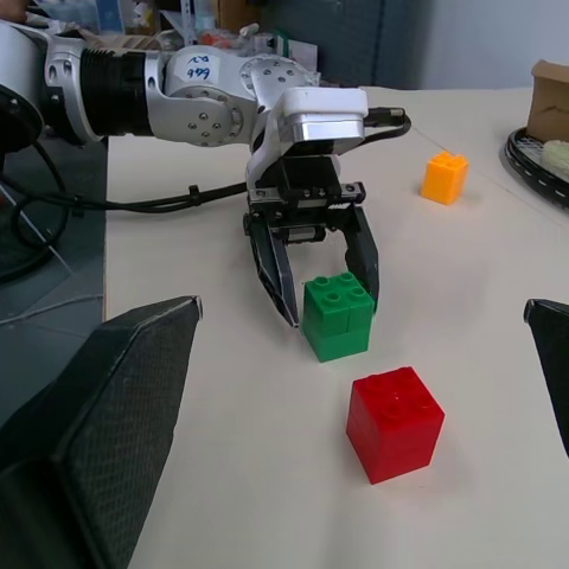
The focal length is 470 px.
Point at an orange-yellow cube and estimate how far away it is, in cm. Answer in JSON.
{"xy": [445, 171], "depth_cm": 44.2}
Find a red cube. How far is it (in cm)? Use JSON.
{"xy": [395, 420], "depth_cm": 19.3}
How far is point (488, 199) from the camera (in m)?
0.474
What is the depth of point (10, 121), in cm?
27.7
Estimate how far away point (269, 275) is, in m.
0.271
